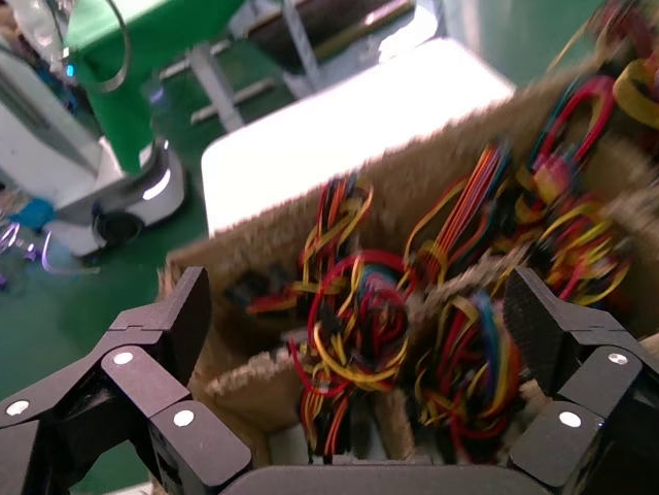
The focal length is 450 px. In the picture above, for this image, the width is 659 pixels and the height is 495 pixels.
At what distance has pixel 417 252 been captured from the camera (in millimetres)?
333

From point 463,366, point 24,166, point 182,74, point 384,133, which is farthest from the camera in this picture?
point 182,74

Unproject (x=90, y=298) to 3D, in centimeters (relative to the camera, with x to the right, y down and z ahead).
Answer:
(-100.2, 21.3, 186.3)

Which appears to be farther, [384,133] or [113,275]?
[113,275]

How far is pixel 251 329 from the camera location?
373 millimetres

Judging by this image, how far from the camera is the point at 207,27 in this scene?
118.4 centimetres

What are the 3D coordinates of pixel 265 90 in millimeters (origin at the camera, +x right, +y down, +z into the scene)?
(-350, -854, 2445)

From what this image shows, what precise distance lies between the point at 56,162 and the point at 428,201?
1.775 metres

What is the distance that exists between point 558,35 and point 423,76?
134.8 centimetres

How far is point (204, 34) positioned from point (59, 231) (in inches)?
45.43

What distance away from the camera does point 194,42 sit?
1.208m

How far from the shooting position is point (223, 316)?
355mm

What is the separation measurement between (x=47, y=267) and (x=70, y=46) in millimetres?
1336

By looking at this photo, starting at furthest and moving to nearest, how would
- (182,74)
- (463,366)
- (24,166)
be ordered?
(182,74), (24,166), (463,366)

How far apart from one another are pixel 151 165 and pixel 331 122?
1.219 metres

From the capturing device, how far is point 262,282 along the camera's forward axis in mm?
309

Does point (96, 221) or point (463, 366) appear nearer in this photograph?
point (463, 366)

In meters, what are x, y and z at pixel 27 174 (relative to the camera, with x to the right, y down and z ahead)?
(-1.146, -0.276, 1.686)

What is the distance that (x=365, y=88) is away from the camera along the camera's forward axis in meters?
0.922

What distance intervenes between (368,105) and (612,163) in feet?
2.082

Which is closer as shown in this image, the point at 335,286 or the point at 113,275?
the point at 335,286

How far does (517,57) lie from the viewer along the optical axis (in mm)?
1850

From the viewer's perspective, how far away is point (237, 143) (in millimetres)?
952
